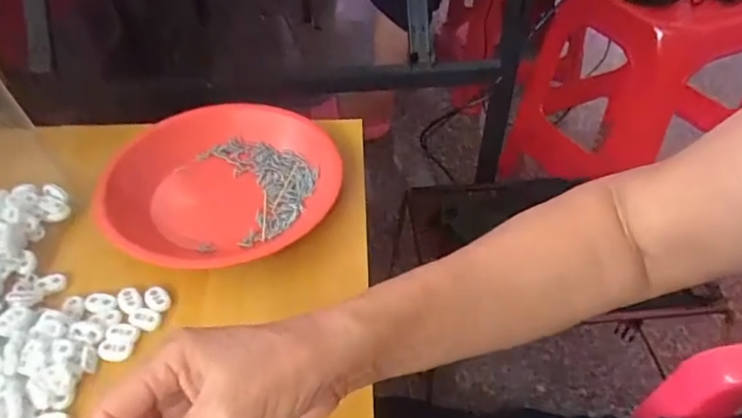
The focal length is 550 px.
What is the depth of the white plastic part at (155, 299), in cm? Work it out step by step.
Opposite edges: (143, 299), (171, 299)
Real size ≈ 2.0 cm
Size in the image = 171 − 143 = 28 px
Depth = focal length × real size / size in the image = 550 × 2.0 / 28 = 39.3 cm
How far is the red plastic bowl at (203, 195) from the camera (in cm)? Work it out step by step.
Opposite edges: (95, 214), (342, 159)
Real size ≈ 21.8 cm
Size in the image = √((342 − 95)² + (214 − 159)²) = 253 px
Depth = focal length × real size / size in the image = 550 × 21.8 / 253 = 47.4 cm
